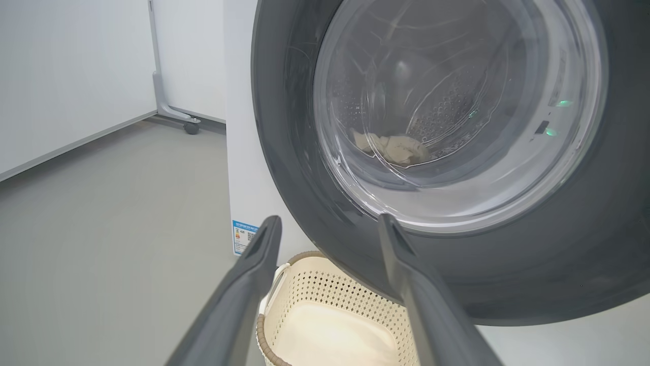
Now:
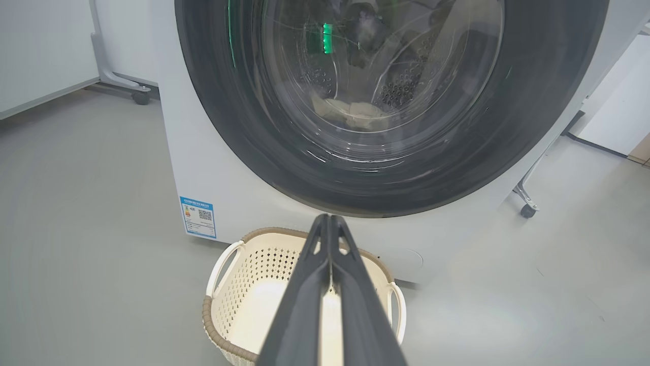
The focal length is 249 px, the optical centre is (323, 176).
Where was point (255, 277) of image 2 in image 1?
[295, 299]
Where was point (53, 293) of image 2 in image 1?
[117, 304]
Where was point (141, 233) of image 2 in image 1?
[194, 252]
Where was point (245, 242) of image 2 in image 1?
[290, 264]
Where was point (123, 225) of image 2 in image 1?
[177, 244]
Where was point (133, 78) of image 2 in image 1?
[186, 111]
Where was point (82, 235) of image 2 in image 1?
[143, 252]
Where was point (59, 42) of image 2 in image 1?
[126, 81]
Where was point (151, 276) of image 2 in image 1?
[202, 293]
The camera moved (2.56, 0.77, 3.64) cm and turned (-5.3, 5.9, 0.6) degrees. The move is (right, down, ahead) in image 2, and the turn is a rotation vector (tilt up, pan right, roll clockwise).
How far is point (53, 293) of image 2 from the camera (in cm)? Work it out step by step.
In image 1: (117, 304)
Lens distortion: too large to triangulate
Depth ≈ 37.6 cm
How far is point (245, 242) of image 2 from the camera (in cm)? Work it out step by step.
In image 1: (290, 264)
Lens distortion: small
With the camera's turn undone = (290, 264) rotated by (5.3, -5.9, -0.6) degrees = (266, 241)
Shift in x = 266 - 245 = 21 px
Pixels from centre = 266 - 323 = -57 px
Depth = (focal length × move right - pixels from centre × move ahead) / shift = (249 × 2.56 - (-57) × 3.64) / 21 = (637.44 - (-207.48)) / 21 = 844.92 / 21 = 40.2 cm
